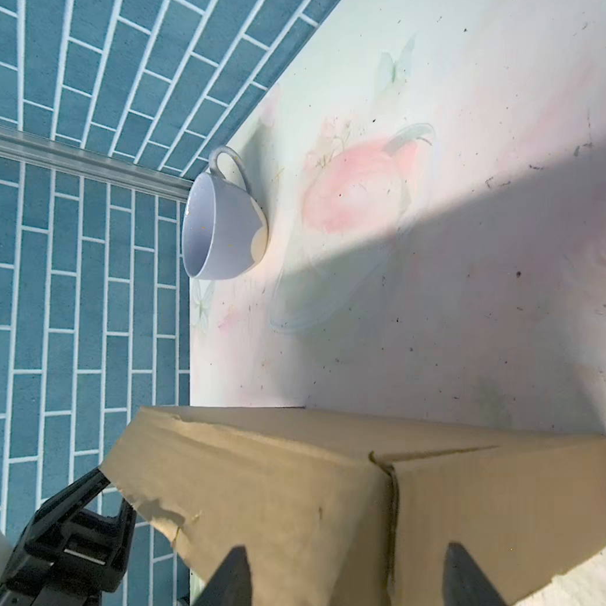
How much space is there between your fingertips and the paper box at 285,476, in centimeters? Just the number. 4.3
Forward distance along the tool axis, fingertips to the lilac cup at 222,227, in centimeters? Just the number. 38.7
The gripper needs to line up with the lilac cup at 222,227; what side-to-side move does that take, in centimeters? 13.3 left
